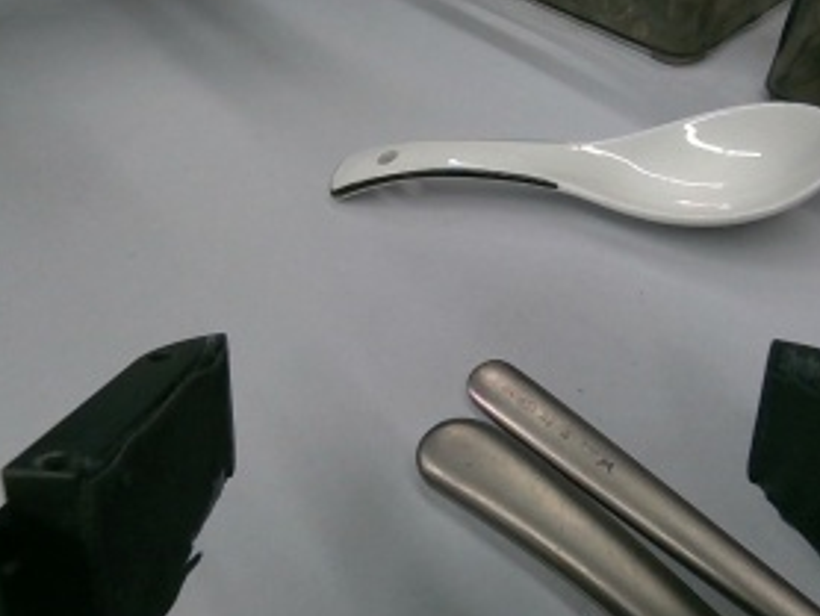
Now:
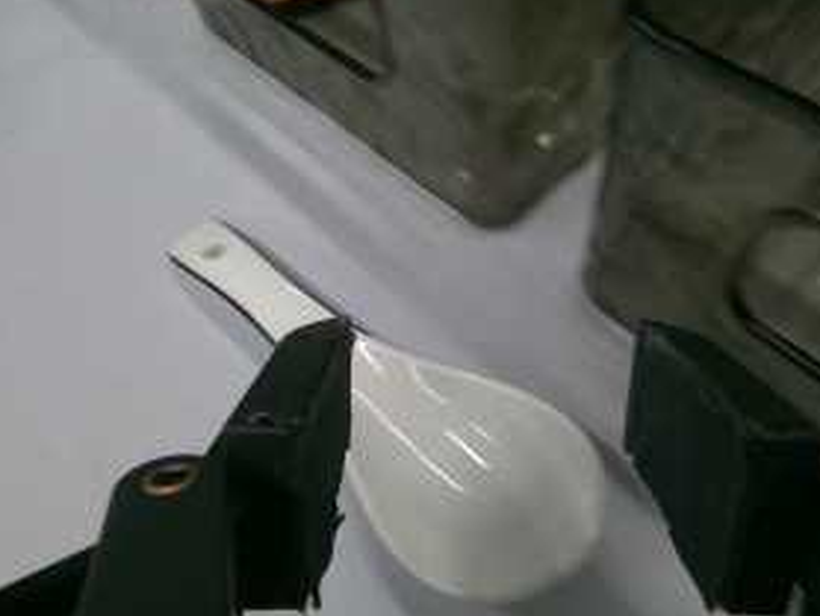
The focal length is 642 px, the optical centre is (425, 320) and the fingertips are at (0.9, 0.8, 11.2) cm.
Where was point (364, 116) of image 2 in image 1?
out of view
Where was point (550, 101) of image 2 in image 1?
out of view
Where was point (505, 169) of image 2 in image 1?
[707, 0]
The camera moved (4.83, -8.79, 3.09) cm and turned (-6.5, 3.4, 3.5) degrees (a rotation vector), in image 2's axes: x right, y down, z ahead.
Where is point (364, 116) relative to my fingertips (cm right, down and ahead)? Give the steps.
Match in image 1: out of view, so can't triangulate
Estimated depth ≈ 18.0 cm
Right of the camera = (x − centre x) × depth / focal length = (364 − 425) × 18.0 / 642 = -1.7 cm
Down from the camera = (y − centre y) × depth / focal length = (116 − 320) × 18.0 / 642 = -5.7 cm
From the fingertips = (right, down, depth) − fingertips = (-1.7, -5.7, 18.0) − (0.9, 0.8, 11.2) = (-2.6, -6.5, 6.8) cm
Is that point where the fingertips would close? no
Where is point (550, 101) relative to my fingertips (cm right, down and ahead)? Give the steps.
Match in image 1: out of view, so can't triangulate
Estimated depth ≈ 14.9 cm
Right of the camera = (x − centre x) × depth / focal length = (550 − 425) × 14.9 / 642 = 2.9 cm
Down from the camera = (y − centre y) × depth / focal length = (101 − 320) × 14.9 / 642 = -5.1 cm
From the fingertips = (right, down, depth) − fingertips = (2.9, -5.1, 14.9) − (0.9, 0.8, 11.2) = (2.0, -5.9, 3.7) cm
Is that point where the fingertips would close? no
